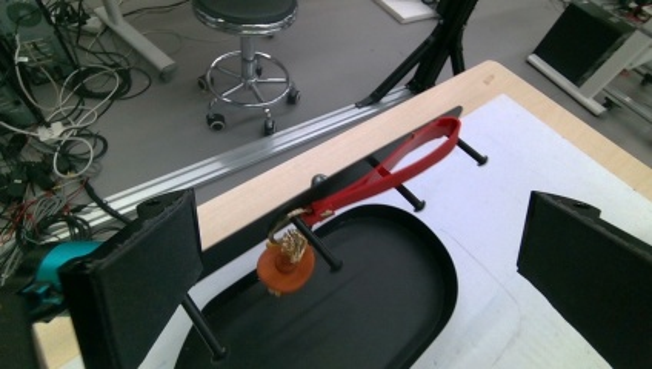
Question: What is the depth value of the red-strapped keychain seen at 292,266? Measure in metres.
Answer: 0.228m.

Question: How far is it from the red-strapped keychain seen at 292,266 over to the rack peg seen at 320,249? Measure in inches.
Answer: 2.5in.

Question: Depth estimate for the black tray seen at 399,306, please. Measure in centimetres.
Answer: 34.6cm.

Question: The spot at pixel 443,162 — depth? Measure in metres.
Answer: 0.479m.

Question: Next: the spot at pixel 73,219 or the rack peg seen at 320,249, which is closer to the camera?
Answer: The rack peg seen at 320,249.

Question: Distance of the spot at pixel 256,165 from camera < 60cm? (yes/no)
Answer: No.

